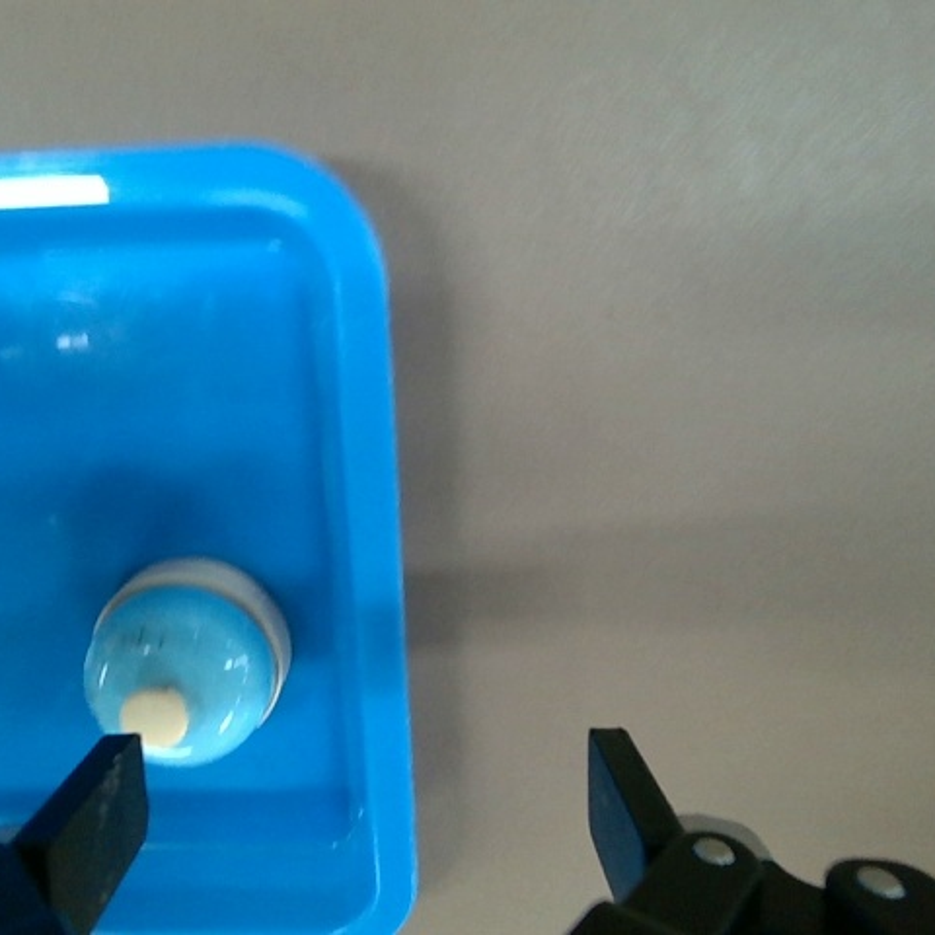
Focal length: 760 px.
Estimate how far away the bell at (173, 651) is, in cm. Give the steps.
Real size ~ 6.2 cm
Edges: (106, 604), (267, 717)
Size in the image = sqrt((267 - 106)**2 + (717 - 604)**2) = 197 px
Distance from the camera = focal length * real size / size in the image = 760 * 6.2 / 197 = 23.9 cm
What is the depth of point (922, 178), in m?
0.21
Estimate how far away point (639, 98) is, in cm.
20.5
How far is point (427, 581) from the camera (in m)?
0.25
